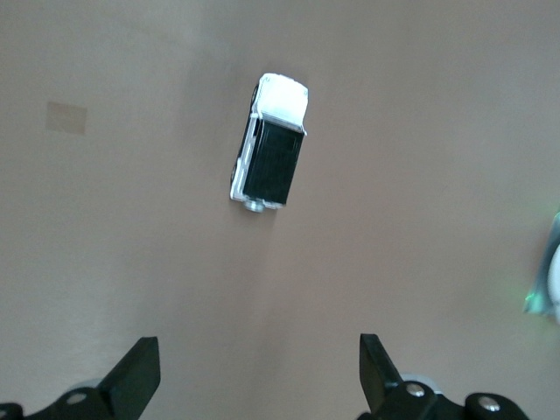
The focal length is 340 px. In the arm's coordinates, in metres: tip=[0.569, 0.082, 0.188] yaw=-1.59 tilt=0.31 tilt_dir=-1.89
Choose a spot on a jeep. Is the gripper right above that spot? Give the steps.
Jeep: pixel (269, 151)
Where the gripper would land: (217, 243)
Offset right in the picture ≈ 0.051 m
Offset up in the picture ≈ 0.092 m
Picture right, in the arm's axes = (cos(yaw), sin(yaw)) = (cos(-1.59), sin(-1.59)) = (-0.019, -1.000)
Picture up, in the arm's axes = (-sin(yaw), cos(yaw)) = (1.000, -0.019)
Move = offset right · picture right + offset up · picture up = 0.051 · (-0.019, -1.000) + 0.092 · (1.000, -0.019) = (0.091, -0.053) m
New position = tip + move = (0.569, 0.082) + (0.091, -0.053) = (0.660, 0.029) m
Distance to move = √(0.091² + (-0.053)²) = 0.105 m
Lined up (within 0.02 m)? 0.105 ≥ 0.02, so no
